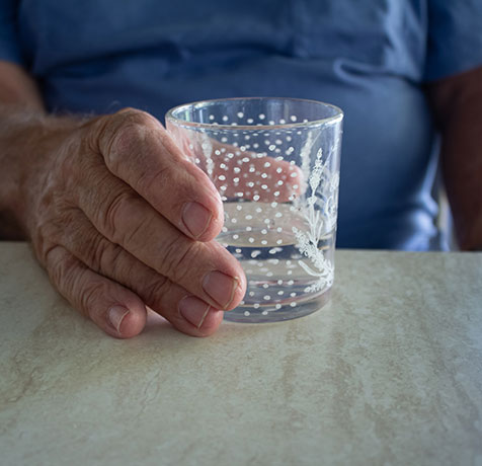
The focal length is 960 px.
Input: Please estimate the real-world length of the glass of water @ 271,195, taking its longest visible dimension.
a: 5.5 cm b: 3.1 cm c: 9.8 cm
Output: c
